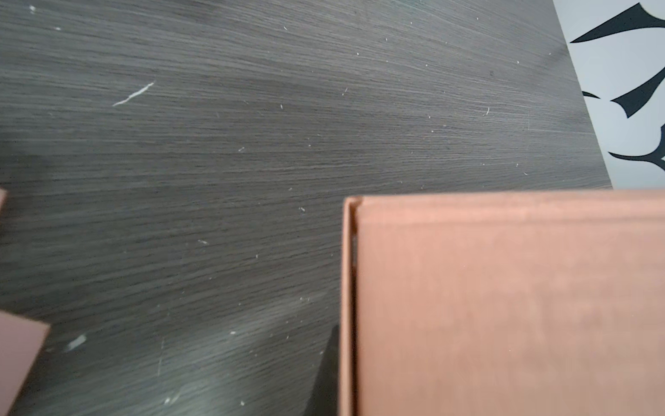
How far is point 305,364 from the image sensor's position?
184mm

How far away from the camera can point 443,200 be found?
5.8 cm

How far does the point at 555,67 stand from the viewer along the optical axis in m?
0.44

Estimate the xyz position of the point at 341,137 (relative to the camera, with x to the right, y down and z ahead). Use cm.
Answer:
(0.8, -5.3, 22.2)

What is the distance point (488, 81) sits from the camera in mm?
337

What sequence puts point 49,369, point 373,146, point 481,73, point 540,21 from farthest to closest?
point 540,21, point 481,73, point 373,146, point 49,369

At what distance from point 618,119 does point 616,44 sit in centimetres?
13.3

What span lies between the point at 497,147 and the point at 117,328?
362 millimetres

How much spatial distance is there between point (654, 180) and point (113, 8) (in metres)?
0.76

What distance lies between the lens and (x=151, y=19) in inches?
6.79

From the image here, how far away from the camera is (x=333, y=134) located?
21.8cm

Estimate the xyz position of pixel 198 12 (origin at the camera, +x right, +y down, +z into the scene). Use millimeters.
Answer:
(-88, -122, 186)

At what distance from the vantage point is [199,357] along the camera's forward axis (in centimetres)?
16.1

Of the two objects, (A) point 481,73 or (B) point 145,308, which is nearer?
(B) point 145,308

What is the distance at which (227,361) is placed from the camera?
166mm

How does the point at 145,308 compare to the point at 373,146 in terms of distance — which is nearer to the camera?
the point at 145,308

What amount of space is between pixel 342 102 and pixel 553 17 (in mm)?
559

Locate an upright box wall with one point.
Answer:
[555, 312]
